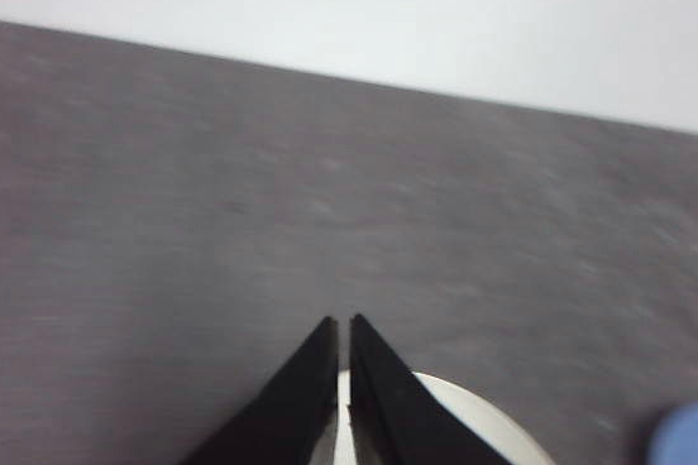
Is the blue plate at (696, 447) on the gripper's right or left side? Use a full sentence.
The lateral correction needed for the blue plate at (696, 447) is to the right.
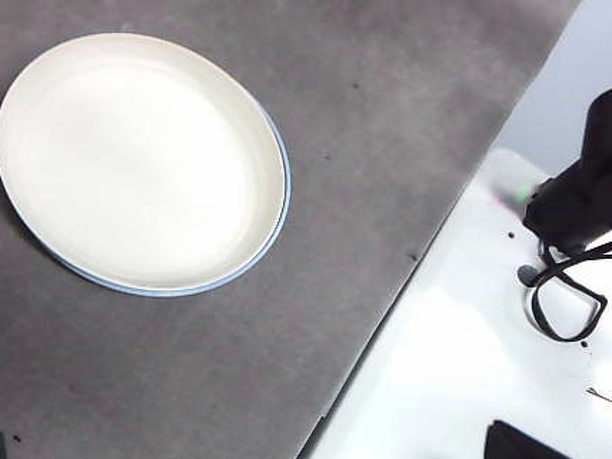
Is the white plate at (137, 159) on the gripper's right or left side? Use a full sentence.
The lateral correction needed for the white plate at (137, 159) is to the left.
